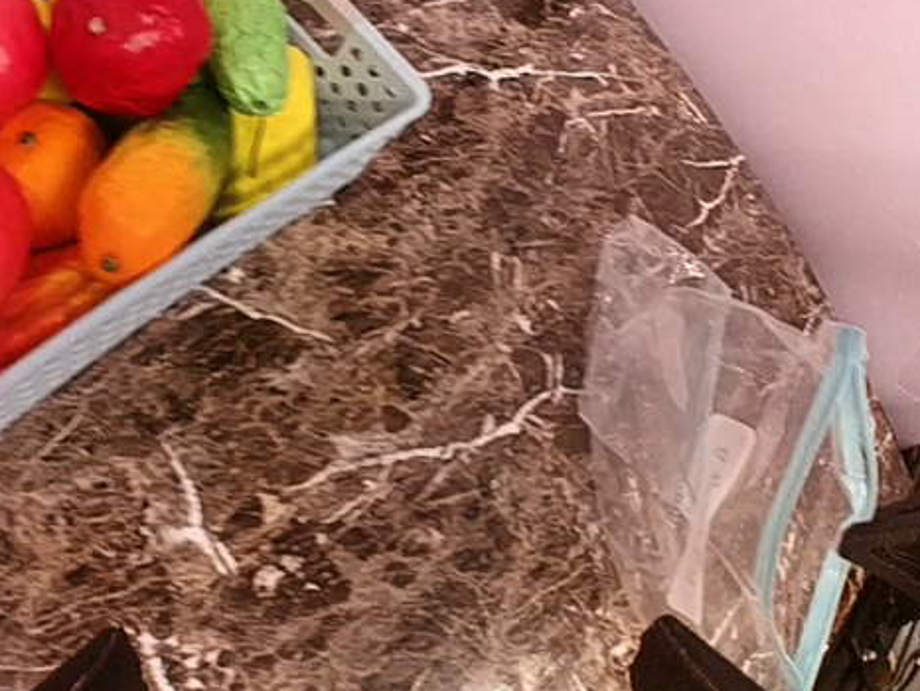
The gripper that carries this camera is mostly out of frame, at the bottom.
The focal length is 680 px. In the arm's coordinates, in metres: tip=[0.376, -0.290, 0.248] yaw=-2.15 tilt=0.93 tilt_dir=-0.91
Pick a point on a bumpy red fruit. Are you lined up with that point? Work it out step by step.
Bumpy red fruit: at (131, 28)
Going straight down, the gripper lands at: (189, 618)
Error right in the picture ≈ -0.065 m
Error up in the picture ≈ 0.209 m
Picture right, in the arm's axes = (cos(yaw), sin(yaw)) = (cos(-2.15), sin(-2.15)) = (-0.547, -0.837)
Picture up, in the arm's axes = (-sin(yaw), cos(yaw)) = (0.837, -0.547)
Move = error right × picture right + error up × picture up = -0.065 × (-0.547, -0.837) + 0.209 × (0.837, -0.547) = (0.210, -0.060) m
Target = tip + move = (0.376, -0.290) + (0.210, -0.060) = (0.586, -0.350) m
Length of the move = √(0.210² + (-0.060)²) = 0.218 m
Lined up (within 0.02 m)? 0.218 ≥ 0.02, so no
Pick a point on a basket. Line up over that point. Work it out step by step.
Basket: at (374, 95)
Going straight down, the gripper lands at: (189, 618)
Error right in the picture ≈ 0.067 m
Error up in the picture ≈ 0.274 m
Picture right, in the arm's axes = (cos(yaw), sin(yaw)) = (cos(-2.15), sin(-2.15)) = (-0.547, -0.837)
Picture up, in the arm's axes = (-sin(yaw), cos(yaw)) = (0.837, -0.547)
Move = error right × picture right + error up × picture up = 0.067 × (-0.547, -0.837) + 0.274 × (0.837, -0.547) = (0.193, -0.206) m
Target = tip + move = (0.376, -0.290) + (0.193, -0.206) = (0.569, -0.496) m
Length of the move = √(0.193² + (-0.206)²) = 0.282 m
Lined up to begin with (within 0.02 m)? 0.282 ≥ 0.02, so no
